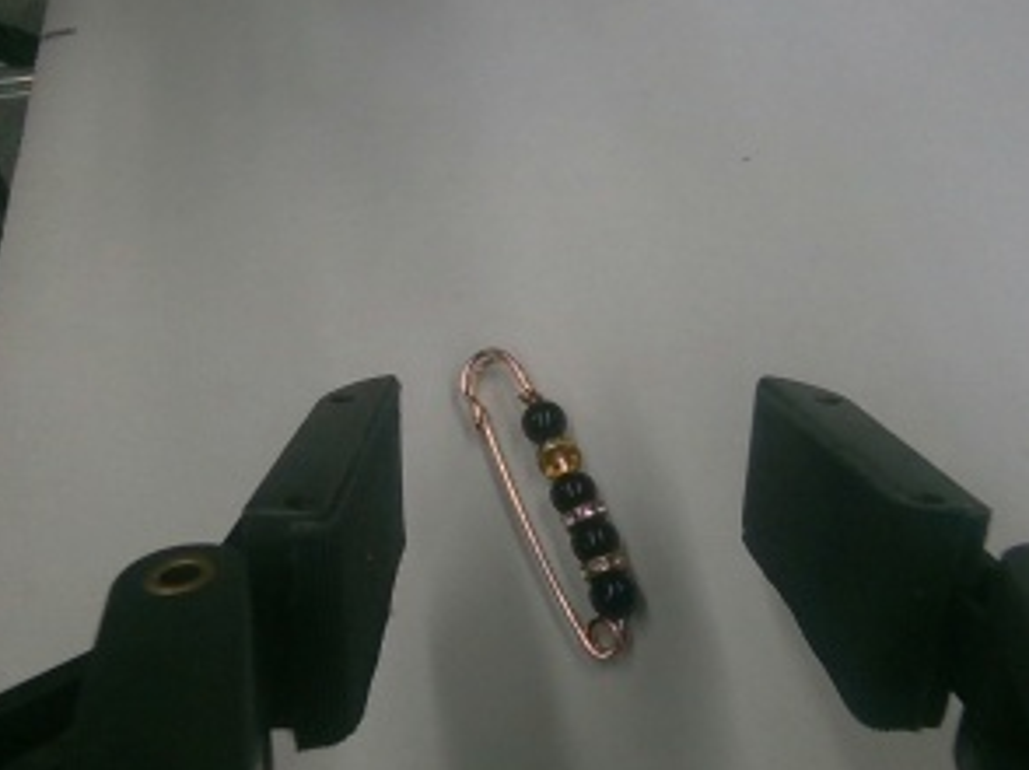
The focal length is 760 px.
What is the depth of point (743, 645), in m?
0.118
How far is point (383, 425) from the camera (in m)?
0.088
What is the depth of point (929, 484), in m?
0.071
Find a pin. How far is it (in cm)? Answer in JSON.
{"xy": [603, 635], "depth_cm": 11.9}
